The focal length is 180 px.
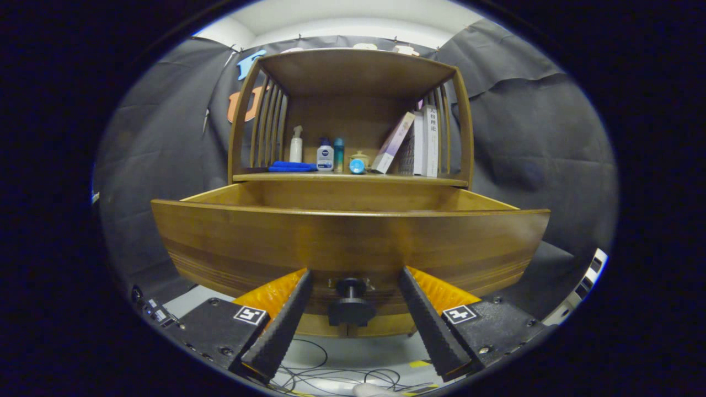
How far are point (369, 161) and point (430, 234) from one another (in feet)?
1.880

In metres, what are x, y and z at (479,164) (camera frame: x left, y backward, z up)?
(-0.673, -0.795, 0.233)

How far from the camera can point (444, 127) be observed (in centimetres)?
44.6

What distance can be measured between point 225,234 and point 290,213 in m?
0.080

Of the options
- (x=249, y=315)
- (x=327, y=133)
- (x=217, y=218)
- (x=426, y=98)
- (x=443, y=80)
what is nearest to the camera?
(x=249, y=315)

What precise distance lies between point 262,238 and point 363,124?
647 mm

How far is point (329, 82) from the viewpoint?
46.1cm

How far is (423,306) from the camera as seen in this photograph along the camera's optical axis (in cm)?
8.5

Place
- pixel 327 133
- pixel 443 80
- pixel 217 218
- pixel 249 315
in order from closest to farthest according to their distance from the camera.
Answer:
pixel 249 315 < pixel 217 218 < pixel 443 80 < pixel 327 133

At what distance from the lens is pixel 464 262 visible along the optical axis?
15.0 cm

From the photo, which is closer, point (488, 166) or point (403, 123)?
point (403, 123)

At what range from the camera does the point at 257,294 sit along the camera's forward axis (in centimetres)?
8.9

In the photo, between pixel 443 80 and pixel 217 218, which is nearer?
pixel 217 218

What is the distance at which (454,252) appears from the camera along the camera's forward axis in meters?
0.145

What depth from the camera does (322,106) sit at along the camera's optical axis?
61.6 cm

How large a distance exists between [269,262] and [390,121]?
2.295ft

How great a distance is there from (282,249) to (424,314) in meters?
0.124

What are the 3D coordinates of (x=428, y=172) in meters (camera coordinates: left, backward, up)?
(-0.203, -0.476, 0.095)

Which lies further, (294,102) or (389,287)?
(294,102)

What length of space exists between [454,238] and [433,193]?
0.270 meters

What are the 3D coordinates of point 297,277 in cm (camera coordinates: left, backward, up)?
(5.0, -12.8, -7.2)

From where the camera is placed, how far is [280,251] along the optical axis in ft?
0.451

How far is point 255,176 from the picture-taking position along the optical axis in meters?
0.323
